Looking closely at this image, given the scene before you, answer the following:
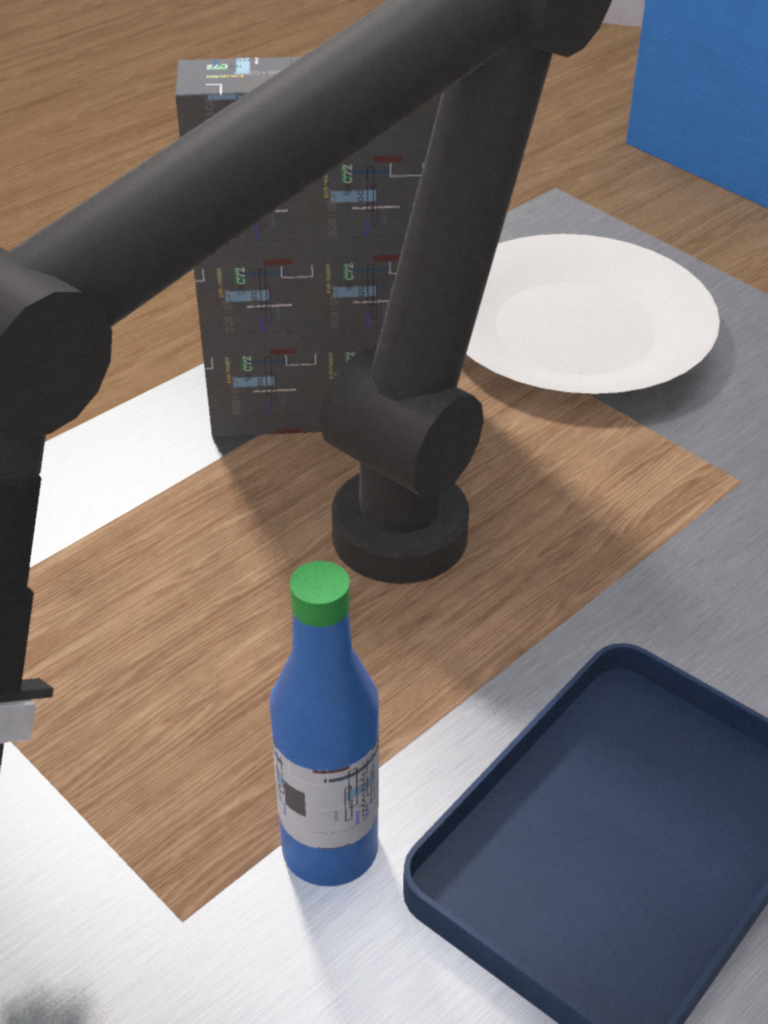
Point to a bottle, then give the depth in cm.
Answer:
(325,737), 71.7 cm

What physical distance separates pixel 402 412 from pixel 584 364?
33.1 centimetres

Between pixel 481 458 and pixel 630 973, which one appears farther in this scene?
pixel 481 458

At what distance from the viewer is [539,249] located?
1.304 metres

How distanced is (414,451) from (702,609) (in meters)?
0.250

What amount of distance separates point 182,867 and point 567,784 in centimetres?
24.7

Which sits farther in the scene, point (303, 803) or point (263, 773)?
point (263, 773)

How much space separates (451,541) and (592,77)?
278.1 centimetres

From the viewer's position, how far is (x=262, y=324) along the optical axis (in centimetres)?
105.0

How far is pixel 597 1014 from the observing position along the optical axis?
29.56 inches

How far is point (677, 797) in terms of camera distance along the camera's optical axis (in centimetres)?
85.8

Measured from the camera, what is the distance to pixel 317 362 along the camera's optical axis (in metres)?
1.079

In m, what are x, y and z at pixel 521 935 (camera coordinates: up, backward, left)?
(-0.246, -0.786, -0.080)

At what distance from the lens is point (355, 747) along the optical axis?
2.393 feet

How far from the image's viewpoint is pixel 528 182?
307.7cm

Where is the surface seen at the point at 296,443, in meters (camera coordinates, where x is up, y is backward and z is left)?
(0.057, -1.118, 0.072)

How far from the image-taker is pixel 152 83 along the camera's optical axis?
343.9 centimetres

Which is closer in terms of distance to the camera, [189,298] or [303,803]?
[303,803]
